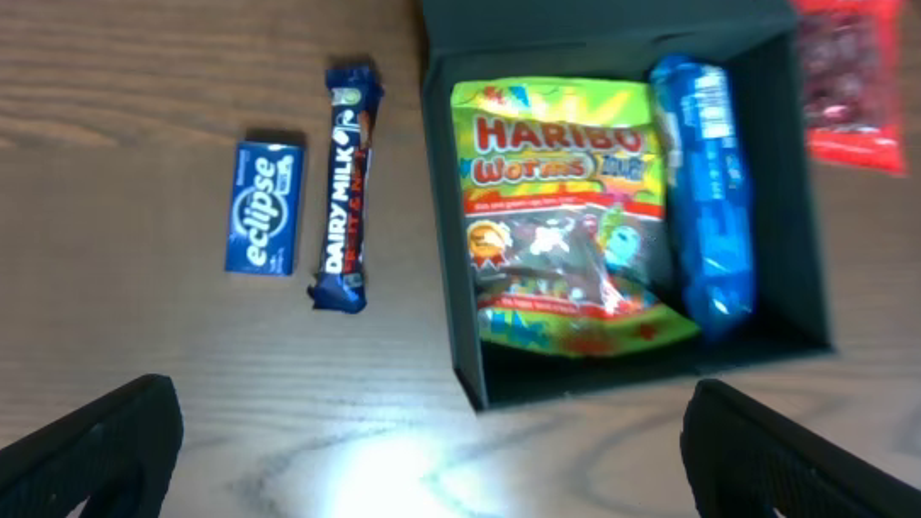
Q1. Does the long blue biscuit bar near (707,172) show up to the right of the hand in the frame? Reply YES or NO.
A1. YES.

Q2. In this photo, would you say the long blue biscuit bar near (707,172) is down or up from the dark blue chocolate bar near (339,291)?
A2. Up.

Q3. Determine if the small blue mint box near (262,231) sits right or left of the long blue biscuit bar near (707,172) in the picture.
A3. Left.

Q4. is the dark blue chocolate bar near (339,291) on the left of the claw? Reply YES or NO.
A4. YES.

